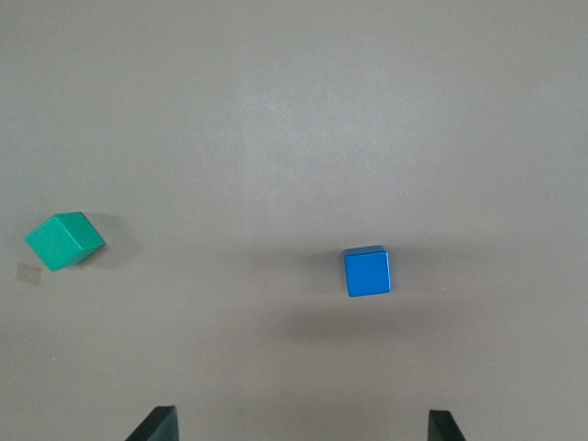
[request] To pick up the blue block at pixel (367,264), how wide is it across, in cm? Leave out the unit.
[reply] 4.9
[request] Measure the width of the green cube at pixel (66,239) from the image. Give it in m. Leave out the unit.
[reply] 0.067
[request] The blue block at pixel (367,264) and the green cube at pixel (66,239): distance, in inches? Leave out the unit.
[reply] 13.5
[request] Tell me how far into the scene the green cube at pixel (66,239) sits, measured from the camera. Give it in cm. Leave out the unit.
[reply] 47.9
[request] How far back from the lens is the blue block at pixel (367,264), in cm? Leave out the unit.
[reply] 48.4
